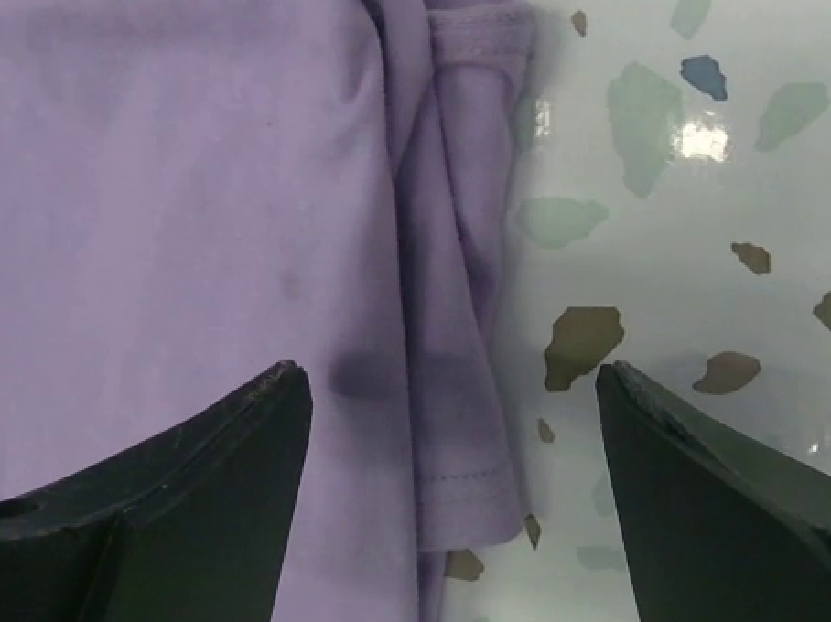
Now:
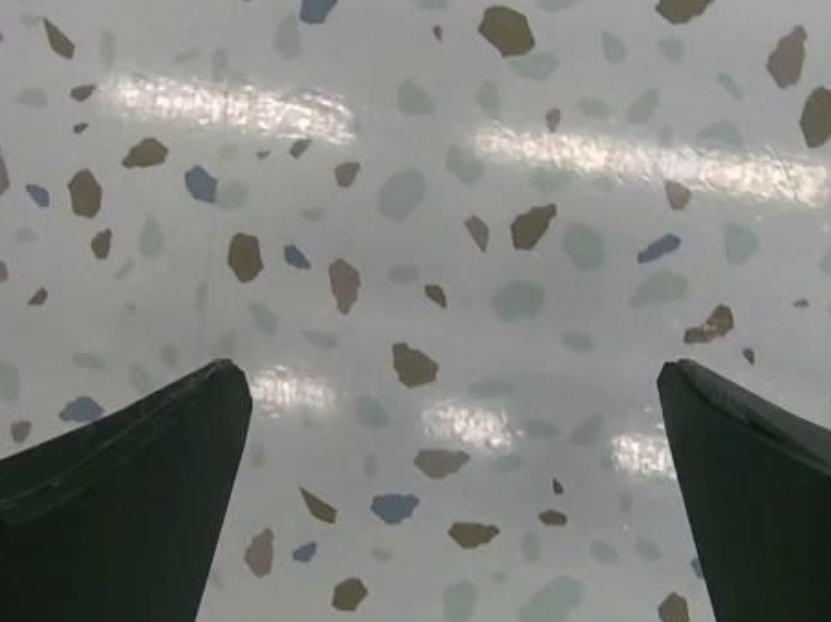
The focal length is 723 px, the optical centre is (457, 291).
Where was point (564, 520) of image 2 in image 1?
out of view
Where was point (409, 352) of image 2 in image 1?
out of view
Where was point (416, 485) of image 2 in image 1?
out of view
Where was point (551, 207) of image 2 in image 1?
out of view
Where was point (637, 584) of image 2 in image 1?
out of view
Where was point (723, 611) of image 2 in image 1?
on the gripper
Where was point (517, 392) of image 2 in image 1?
out of view
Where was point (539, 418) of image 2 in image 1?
out of view
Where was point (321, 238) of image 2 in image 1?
out of view
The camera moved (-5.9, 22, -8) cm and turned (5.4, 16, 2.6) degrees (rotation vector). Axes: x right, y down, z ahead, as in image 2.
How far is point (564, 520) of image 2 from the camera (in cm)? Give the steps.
Match in image 1: out of view, so can't triangulate
Estimated depth ≈ 27.2 cm
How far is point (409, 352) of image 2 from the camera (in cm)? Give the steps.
Match in image 1: out of view, so can't triangulate
Estimated depth ≈ 27.4 cm
